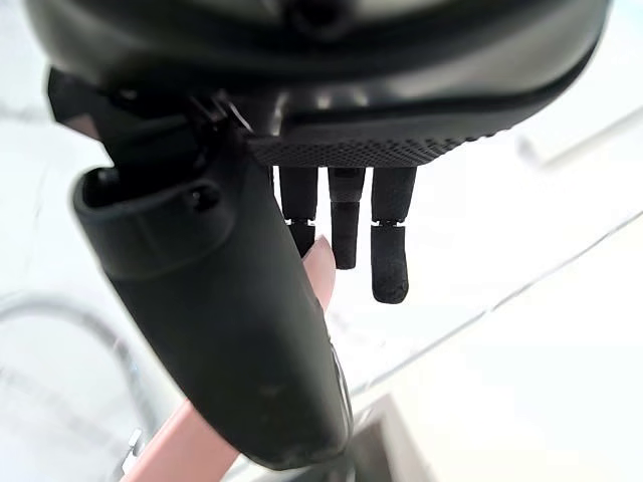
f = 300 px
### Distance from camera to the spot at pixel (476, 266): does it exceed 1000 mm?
no

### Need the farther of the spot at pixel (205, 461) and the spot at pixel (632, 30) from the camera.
the spot at pixel (632, 30)

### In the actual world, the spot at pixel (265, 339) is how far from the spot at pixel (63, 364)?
roughly 612 mm

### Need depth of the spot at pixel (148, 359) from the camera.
roughly 473 mm

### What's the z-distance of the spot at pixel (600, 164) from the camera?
roughly 466 mm

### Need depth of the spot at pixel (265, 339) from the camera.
roughly 62 mm

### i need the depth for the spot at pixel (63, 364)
roughly 483 mm

